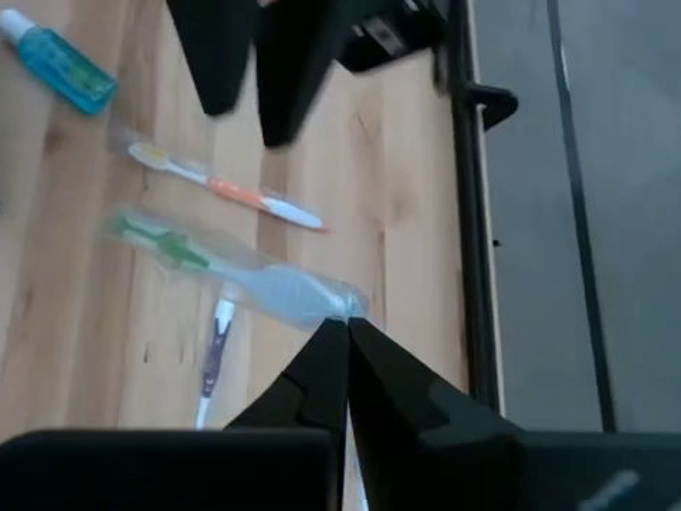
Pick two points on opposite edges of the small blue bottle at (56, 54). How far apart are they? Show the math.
Physical span ≈ 3.5 cm
Endpoints: (39, 77), (67, 41)
Span in the image = sqrt((67 - 39)^2 + (77 - 41)^2) = 46 px
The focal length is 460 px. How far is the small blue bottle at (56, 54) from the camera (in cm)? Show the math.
Distance = focal length * physical span / span in the image = 460 * 3.5 / 46 = 35.0 cm
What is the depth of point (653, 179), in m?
2.188
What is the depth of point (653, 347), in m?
1.929
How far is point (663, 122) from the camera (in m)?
2.324
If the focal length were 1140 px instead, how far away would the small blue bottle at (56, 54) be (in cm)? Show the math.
Distance = focal length * physical span / span in the image = 1140 * 3.5 / 46 = 86.7 cm
